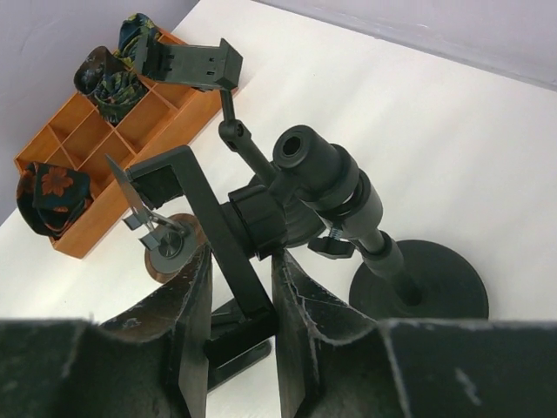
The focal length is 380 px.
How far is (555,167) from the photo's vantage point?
35.2cm

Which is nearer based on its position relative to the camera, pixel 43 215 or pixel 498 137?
pixel 498 137

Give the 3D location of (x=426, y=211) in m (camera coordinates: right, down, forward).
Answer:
(0.143, 0.002, 0.378)

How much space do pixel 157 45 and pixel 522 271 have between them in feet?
1.115

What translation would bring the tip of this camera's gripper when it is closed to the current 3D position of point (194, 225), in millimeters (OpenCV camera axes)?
(-92, 3, 317)

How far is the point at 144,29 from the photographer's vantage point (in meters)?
0.627

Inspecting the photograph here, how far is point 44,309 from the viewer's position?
1.696 feet

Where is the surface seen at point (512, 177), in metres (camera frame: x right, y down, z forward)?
(0.213, -0.029, 0.362)

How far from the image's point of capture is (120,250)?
1.666 feet

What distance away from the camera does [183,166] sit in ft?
0.435

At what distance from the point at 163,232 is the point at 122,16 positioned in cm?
44.7

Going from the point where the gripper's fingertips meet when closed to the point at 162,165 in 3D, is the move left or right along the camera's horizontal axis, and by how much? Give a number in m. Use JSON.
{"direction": "left", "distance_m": 0.028}

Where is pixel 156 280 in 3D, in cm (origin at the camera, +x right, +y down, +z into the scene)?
(-15.4, 9.0, 46.0)

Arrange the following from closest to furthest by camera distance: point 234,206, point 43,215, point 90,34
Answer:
point 234,206, point 43,215, point 90,34

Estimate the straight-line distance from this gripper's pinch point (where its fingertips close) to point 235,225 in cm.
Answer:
2.3

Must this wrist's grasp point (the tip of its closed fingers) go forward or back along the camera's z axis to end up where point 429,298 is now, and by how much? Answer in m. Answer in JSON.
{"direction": "forward", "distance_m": 0.180}

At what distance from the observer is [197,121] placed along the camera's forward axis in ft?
1.750

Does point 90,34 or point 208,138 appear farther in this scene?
point 90,34

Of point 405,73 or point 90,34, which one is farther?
point 90,34

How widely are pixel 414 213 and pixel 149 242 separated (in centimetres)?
30.9

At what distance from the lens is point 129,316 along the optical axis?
0.078 m

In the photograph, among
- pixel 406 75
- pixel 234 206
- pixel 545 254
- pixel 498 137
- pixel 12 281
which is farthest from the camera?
pixel 12 281

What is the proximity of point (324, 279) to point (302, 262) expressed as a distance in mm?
31

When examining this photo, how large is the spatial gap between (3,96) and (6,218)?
0.247 m

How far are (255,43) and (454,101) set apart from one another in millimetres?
312

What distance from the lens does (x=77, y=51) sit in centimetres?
63.5

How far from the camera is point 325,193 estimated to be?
0.542 feet
